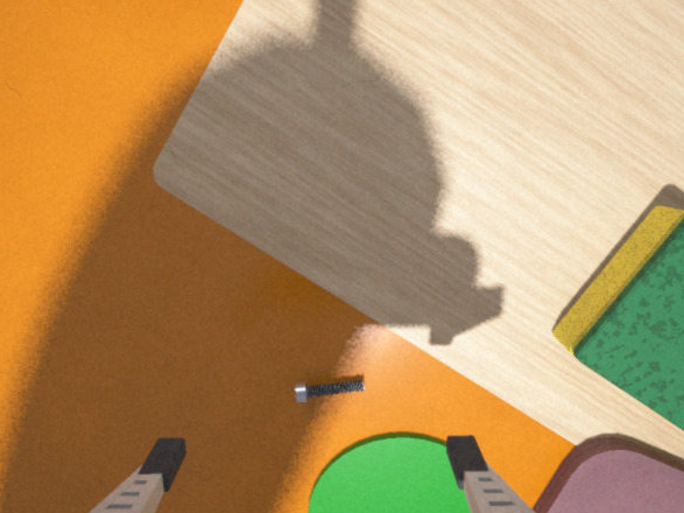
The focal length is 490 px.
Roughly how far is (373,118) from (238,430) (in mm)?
163

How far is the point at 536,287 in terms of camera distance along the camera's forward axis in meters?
0.225

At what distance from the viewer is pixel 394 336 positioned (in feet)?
0.761

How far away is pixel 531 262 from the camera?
0.222 meters

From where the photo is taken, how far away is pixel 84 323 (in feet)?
0.764

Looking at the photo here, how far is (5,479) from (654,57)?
0.364m

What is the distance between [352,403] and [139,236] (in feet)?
0.420

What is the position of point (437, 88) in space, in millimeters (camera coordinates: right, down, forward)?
(40, -70, 205)

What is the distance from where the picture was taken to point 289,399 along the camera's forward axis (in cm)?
24.1

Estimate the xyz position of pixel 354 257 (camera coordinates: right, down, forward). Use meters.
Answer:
(0.006, 0.000, 0.223)

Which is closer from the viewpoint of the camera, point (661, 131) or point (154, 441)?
point (661, 131)

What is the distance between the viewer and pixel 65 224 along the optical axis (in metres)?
0.222

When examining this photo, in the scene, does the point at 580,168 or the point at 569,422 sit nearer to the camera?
the point at 580,168

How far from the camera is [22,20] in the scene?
201mm

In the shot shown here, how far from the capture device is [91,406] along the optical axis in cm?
24.3

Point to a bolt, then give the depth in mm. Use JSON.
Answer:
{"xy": [325, 389], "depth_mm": 232}

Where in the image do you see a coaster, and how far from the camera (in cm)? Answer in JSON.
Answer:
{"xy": [389, 487], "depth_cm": 24.7}

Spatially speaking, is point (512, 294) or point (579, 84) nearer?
point (579, 84)

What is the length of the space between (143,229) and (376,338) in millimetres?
118
